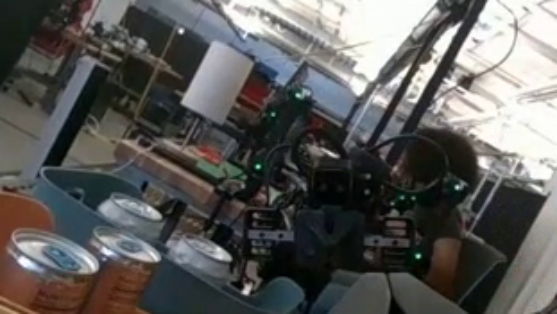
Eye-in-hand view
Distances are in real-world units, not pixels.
dist point (187, 169) to point (215, 33)	3.6m
camera-to-point (462, 99) distance	5.2m
3D dist point (188, 296) to point (518, 88)	5.2m
estimated depth of point (188, 296)	0.5m
distant one of point (192, 182), point (77, 92)	point (77, 92)
farther from camera (point (518, 88) vs point (187, 169))	point (518, 88)
